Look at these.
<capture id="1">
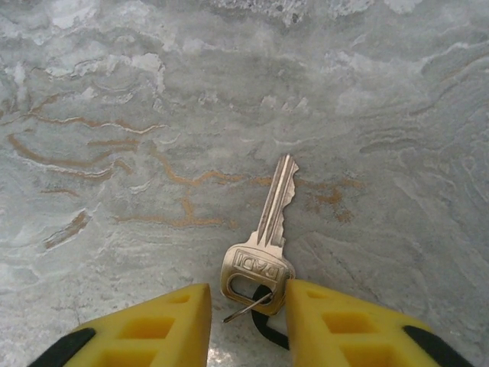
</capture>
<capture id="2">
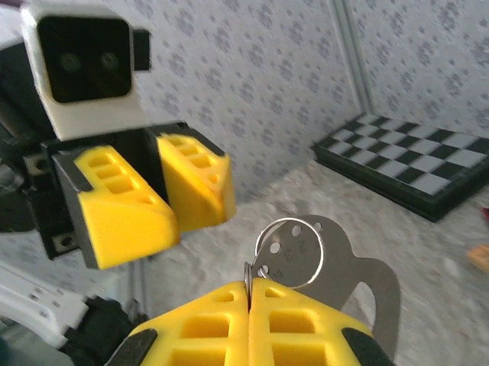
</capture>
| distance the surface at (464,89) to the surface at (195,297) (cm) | 66 |
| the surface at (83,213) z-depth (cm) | 12 |
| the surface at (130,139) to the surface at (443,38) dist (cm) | 64 |
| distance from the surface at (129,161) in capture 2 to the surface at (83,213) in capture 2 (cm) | 6 |
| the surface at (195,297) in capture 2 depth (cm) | 58 |
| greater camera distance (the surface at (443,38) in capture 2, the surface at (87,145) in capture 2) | surface at (443,38) in capture 2 |
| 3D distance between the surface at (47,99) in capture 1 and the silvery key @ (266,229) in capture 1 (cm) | 11 |
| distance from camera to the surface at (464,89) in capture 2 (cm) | 57 |
